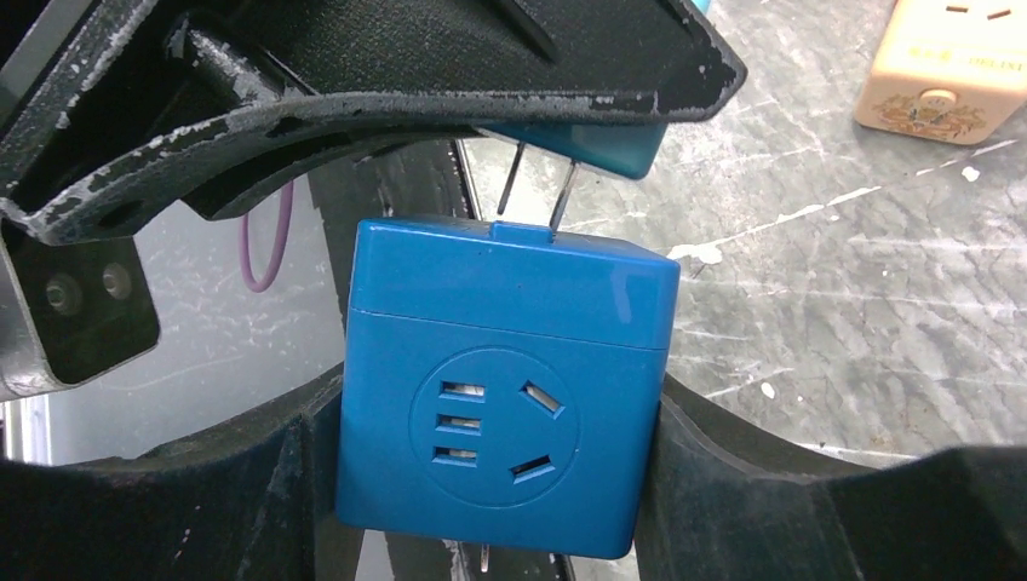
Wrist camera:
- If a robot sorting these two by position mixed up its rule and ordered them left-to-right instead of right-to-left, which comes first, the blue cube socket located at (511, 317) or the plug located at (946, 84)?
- the blue cube socket
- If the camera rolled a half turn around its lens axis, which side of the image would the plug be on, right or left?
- left
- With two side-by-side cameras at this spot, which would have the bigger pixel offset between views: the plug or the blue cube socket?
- the blue cube socket
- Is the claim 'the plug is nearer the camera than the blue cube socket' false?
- yes
